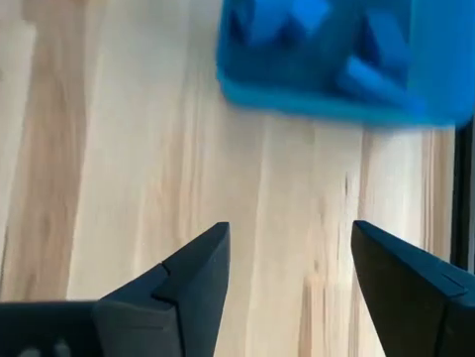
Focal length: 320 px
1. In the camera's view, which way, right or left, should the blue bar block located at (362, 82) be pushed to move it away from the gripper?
right
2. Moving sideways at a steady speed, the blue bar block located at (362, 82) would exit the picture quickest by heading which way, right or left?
right
